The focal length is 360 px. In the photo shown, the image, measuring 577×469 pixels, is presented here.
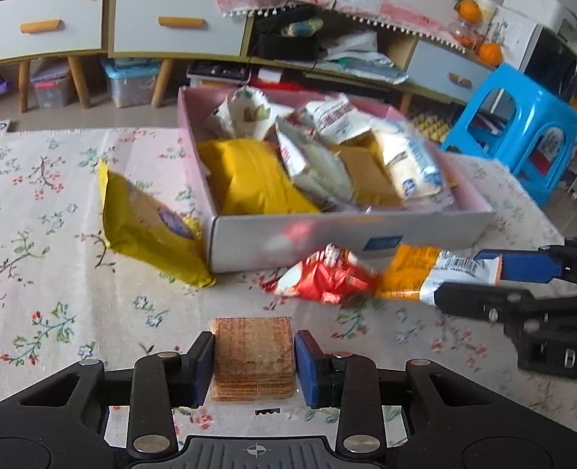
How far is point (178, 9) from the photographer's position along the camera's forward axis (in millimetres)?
784

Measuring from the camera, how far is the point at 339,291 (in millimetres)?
204

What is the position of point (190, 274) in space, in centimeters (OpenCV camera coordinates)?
(-5.6, 2.3, 20.0)

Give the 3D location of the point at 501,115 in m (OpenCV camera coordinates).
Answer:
(0.923, -0.518, 1.286)

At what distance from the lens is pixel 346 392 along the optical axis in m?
0.080

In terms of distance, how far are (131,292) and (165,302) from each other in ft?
0.075

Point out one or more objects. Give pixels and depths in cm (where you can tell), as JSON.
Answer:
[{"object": "square brown cracker pack", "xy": [252, 344], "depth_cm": 13.6}, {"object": "red packet", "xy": [323, 278], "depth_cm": 20.8}, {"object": "pink-and-white box", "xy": [344, 233], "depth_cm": 23.3}, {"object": "yellow bag", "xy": [146, 228], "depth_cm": 17.7}, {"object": "blue stool", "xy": [511, 113]}]

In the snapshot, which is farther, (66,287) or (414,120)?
(414,120)

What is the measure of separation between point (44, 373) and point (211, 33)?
95.8 cm

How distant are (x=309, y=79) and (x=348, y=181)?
2.983ft

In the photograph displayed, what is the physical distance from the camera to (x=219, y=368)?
128 millimetres

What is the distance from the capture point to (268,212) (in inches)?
9.07

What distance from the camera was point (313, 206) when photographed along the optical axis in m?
0.237

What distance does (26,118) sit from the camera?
0.839 metres

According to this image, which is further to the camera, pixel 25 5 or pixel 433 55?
pixel 433 55

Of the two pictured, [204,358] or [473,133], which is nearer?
[204,358]

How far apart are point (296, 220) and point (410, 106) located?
1.311 m

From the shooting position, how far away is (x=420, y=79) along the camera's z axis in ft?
3.642
